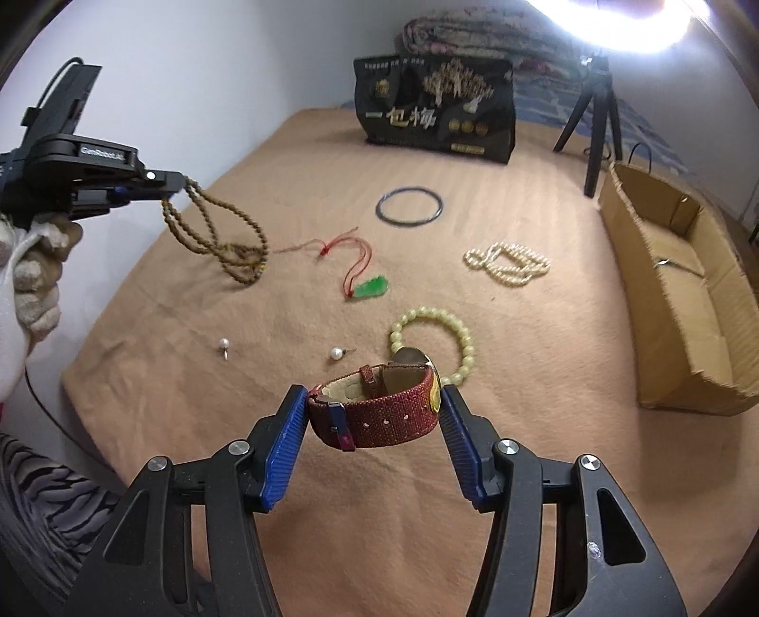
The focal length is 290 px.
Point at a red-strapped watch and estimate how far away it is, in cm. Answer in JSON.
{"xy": [380, 411], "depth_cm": 9.3}
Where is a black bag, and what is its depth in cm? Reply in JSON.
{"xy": [437, 109], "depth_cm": 32.1}
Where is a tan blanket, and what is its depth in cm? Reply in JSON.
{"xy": [348, 506], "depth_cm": 15.1}
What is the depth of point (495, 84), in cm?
25.5
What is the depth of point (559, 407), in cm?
15.8
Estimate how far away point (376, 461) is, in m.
0.165
